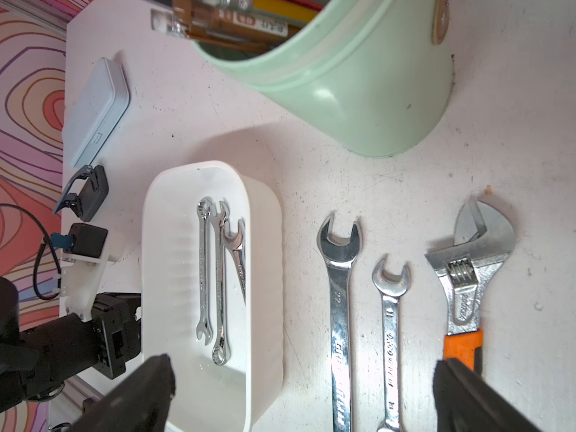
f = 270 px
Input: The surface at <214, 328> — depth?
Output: 0.342 meters
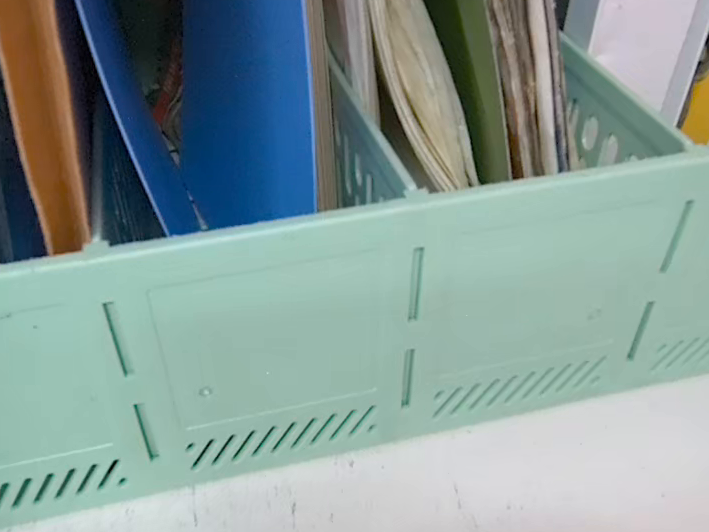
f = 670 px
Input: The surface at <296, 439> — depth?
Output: 0.213 meters
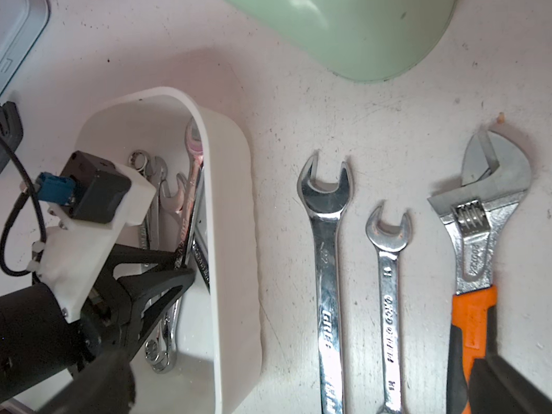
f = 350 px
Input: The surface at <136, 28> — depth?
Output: 0.369 meters
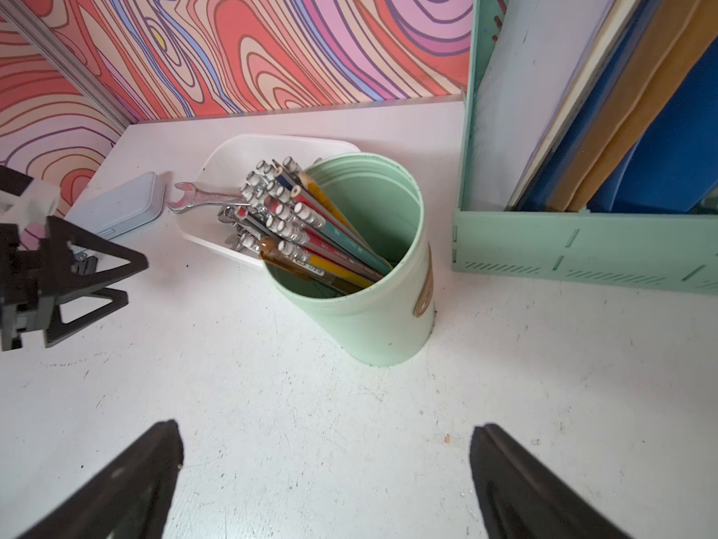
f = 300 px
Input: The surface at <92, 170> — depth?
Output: 0.641 meters
